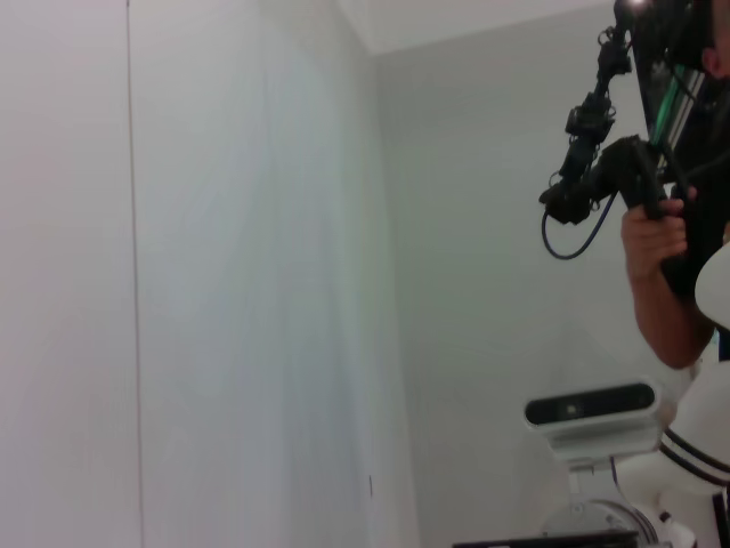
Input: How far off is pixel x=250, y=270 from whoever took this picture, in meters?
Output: 0.924 meters, roughly.
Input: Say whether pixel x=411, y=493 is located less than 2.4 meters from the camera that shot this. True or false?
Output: True.
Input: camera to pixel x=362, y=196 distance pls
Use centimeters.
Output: About 146.6 centimeters from the camera.
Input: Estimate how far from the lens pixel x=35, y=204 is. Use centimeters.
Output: 57.0 centimeters or so.
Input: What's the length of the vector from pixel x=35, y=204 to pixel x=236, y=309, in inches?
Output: They're about 13.4 inches apart.
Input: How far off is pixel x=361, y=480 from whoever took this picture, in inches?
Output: 48.7 inches from the camera.
